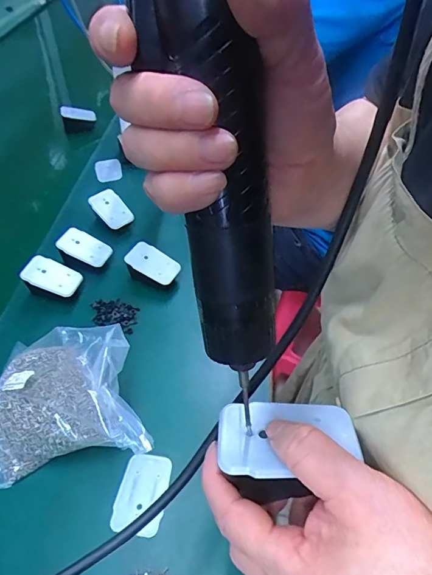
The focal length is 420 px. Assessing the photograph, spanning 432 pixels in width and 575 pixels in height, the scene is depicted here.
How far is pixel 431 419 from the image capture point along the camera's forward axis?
181 millimetres

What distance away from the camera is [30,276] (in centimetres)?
53.7

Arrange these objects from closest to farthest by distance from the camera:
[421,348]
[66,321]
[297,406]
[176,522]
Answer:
[421,348], [297,406], [176,522], [66,321]

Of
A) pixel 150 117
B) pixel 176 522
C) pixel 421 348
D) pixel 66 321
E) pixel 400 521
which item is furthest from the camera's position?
pixel 66 321

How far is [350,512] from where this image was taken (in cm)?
17.1

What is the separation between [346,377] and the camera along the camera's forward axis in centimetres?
23.7

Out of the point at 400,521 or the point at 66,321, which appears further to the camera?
the point at 66,321

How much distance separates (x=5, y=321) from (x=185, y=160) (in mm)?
475

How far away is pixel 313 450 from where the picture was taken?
0.605 feet

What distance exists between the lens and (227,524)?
0.189 meters

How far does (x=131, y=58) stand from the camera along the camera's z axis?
0.140m

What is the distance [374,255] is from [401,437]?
0.089 metres

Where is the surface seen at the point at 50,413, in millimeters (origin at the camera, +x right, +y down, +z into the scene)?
(-155, 118, 391)

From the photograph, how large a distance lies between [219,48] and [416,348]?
0.539ft

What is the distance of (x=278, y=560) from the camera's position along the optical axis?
0.175 m

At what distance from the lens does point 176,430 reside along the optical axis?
0.446 meters

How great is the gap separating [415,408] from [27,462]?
359mm

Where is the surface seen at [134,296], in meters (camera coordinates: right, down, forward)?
(-0.110, 0.013, 0.564)

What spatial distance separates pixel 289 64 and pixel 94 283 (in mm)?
472

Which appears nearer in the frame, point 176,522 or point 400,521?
point 400,521

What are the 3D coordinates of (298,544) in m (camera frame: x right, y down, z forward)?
(0.035, 0.109, 0.177)

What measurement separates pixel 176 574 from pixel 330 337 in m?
0.253

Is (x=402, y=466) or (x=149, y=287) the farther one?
(x=149, y=287)
